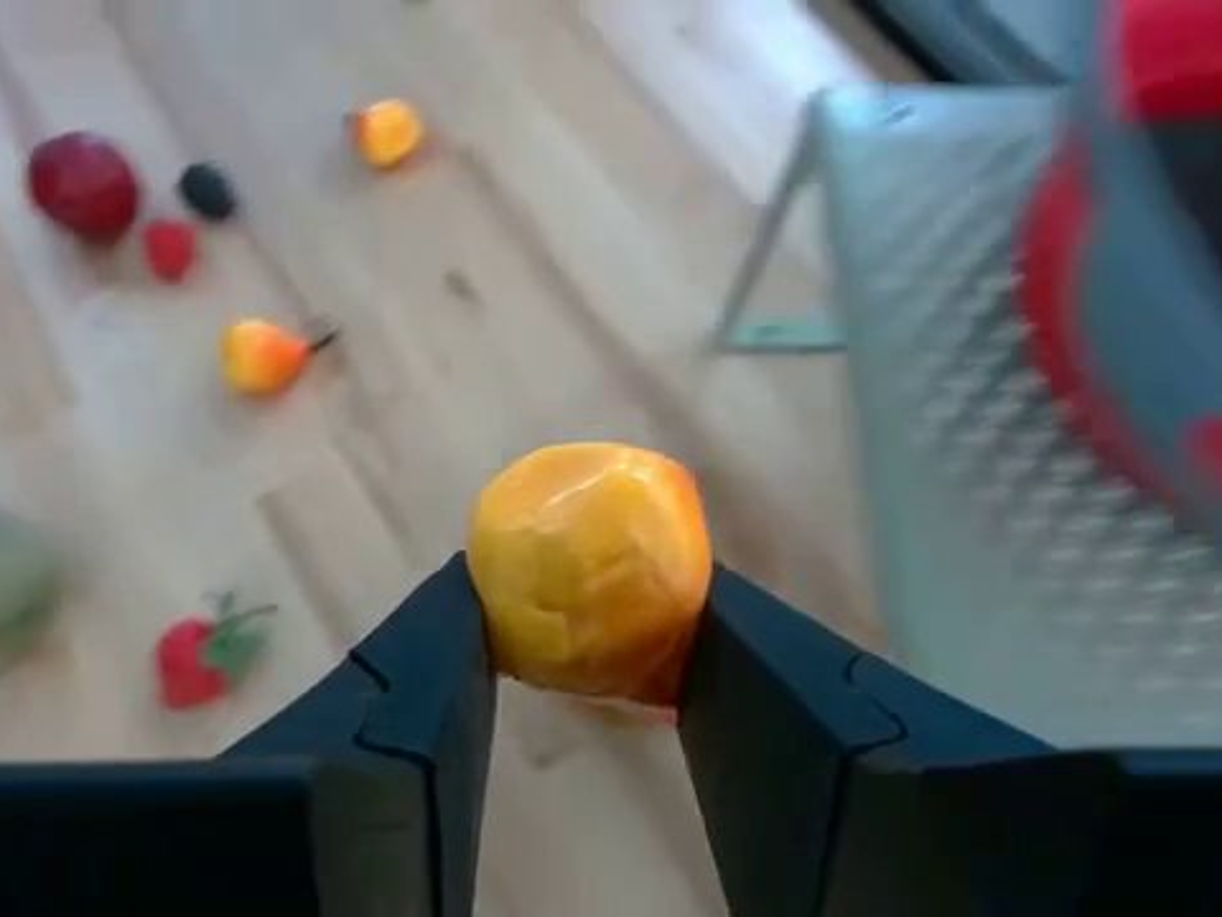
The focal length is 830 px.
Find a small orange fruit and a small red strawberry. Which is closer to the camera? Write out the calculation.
Small orange fruit: pixel (586, 551), depth ≈ 8.6 cm
Small red strawberry: pixel (207, 648), depth ≈ 30.1 cm
Depths: 8.6 < 30.1
Closer to the camera: small orange fruit
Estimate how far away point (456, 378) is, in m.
0.37
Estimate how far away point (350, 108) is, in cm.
42.0
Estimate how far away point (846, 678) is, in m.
0.07
